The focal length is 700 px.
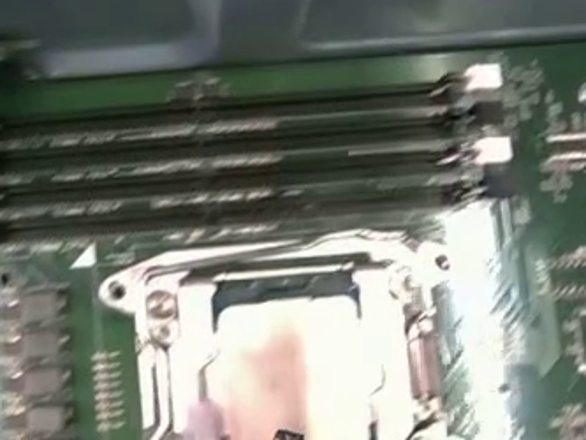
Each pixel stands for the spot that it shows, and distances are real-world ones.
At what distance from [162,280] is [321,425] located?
0.195 feet

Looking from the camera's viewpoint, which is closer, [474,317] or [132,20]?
[132,20]

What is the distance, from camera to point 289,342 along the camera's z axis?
195 millimetres

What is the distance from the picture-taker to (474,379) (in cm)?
20.9

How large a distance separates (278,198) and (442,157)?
4.9 cm

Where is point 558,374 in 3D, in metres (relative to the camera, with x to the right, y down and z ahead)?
(0.077, 0.045, 0.212)

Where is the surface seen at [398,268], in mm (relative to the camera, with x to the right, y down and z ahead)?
(30, 14, 204)

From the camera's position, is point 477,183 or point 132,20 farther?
point 477,183

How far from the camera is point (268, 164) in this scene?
0.20 metres

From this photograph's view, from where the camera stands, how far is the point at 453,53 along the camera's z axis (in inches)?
8.45

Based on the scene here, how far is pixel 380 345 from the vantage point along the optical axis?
0.654 feet

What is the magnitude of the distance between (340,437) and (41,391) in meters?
0.08

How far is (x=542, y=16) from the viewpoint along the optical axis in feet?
0.66

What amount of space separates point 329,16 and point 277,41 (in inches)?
0.75

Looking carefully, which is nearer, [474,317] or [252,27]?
[252,27]

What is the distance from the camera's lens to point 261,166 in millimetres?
205

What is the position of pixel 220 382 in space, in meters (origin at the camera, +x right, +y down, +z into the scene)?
(-0.020, 0.045, 0.193)

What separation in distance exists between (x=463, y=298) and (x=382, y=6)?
87 millimetres

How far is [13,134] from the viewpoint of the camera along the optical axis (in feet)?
0.65

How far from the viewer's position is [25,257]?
0.646 feet

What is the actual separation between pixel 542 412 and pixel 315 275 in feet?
0.25
